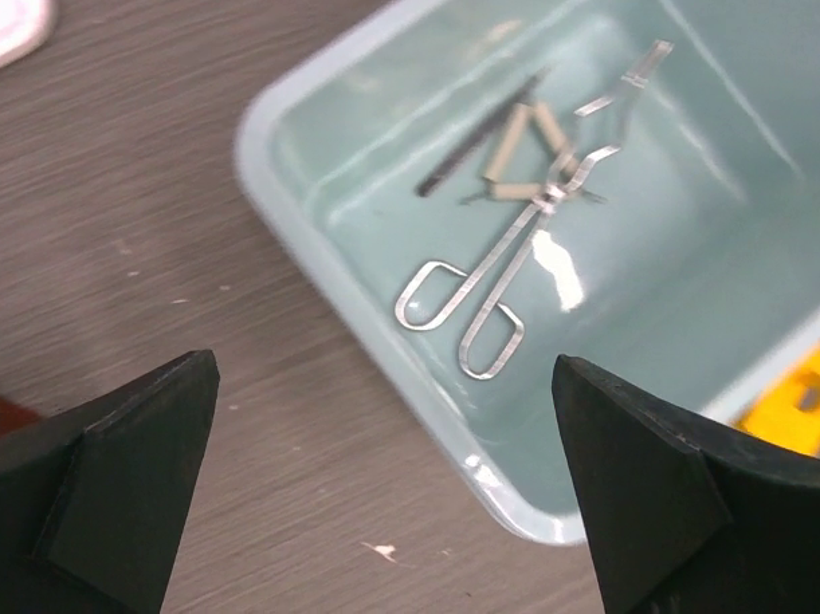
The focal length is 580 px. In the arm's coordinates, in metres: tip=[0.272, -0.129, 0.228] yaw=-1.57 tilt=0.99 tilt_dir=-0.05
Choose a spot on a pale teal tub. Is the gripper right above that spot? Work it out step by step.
Pale teal tub: at (783, 191)
Where the gripper would land: (368, 364)
Gap right in the image ~ 0.261 m
Gap up in the image ~ 0.106 m
Image right, in the arm's axes = (cos(yaw), sin(yaw)) = (cos(-1.57), sin(-1.57)) = (0.001, -1.000)
Image up, in the arm's axes = (-sin(yaw), cos(yaw)) = (1.000, 0.001)
Move = gap right * image right + gap up * image up = 0.261 * (0.001, -1.000) + 0.106 * (1.000, 0.001) = (0.106, -0.261) m
New position = tip + move = (0.272, -0.129) + (0.106, -0.261) = (0.378, -0.390) m
Length of the move = sqrt(0.106**2 + (-0.261)**2) = 0.282 m
Lined up (within 0.02 m)? 0.282 >= 0.02, so no
